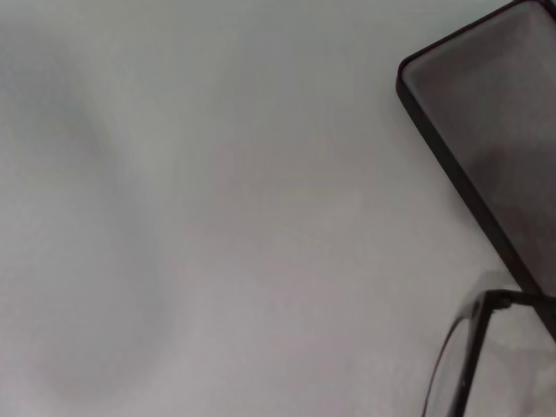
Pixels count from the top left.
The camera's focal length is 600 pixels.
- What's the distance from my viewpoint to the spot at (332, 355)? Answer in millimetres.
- Around 241 mm.
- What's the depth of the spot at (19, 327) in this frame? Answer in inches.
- Somewhere near 9.9 in.
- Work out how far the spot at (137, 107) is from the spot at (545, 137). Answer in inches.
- Roughly 6.9 in.
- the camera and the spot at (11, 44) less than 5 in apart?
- no
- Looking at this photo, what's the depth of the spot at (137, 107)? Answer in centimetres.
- 26.8 cm from the camera.
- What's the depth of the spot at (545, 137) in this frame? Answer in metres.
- The camera is 0.251 m from the spot at (545, 137).
